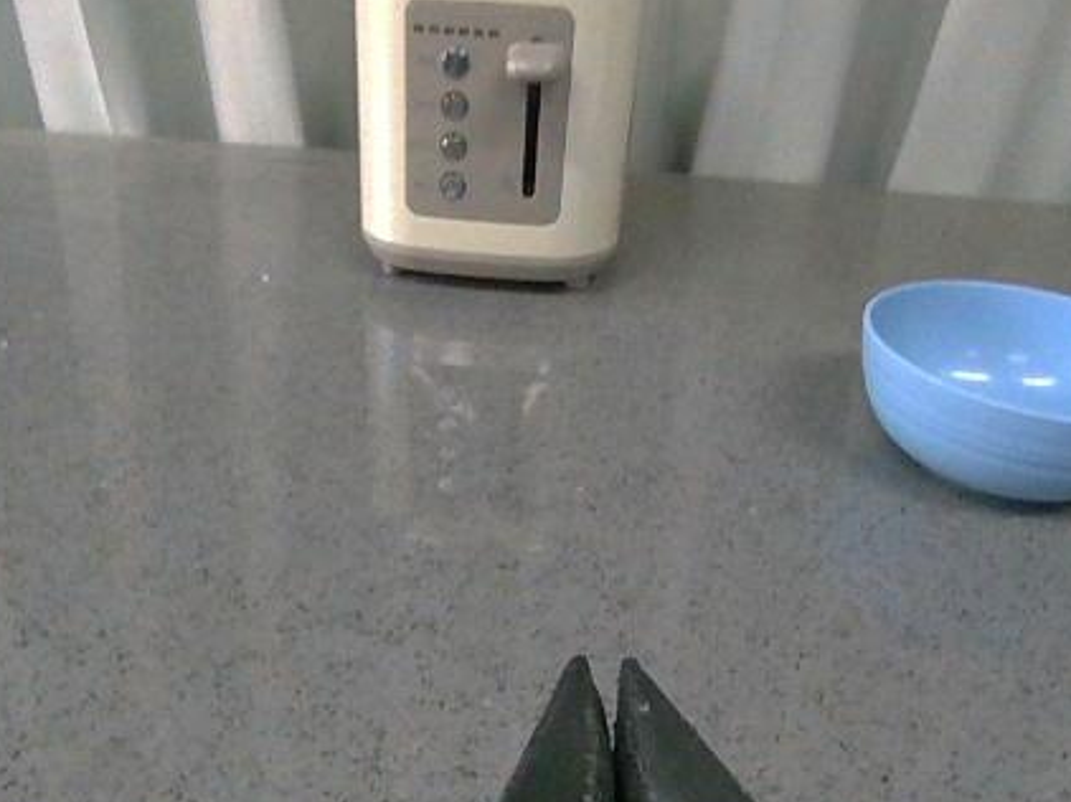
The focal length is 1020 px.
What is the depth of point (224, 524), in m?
0.378
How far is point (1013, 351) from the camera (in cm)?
46.2
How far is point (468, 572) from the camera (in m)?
0.359
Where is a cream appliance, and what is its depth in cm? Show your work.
Position in the image: (498, 16)
Opposite edges: (358, 83), (631, 100)
Size in the image = √((631 - 358)² + (100 - 83)²) = 274 px
Physical size ≈ 14.3 cm
Distance from the camera = focal length × physical size / size in the image = 1020 × 14.3 / 274 = 53.2 cm
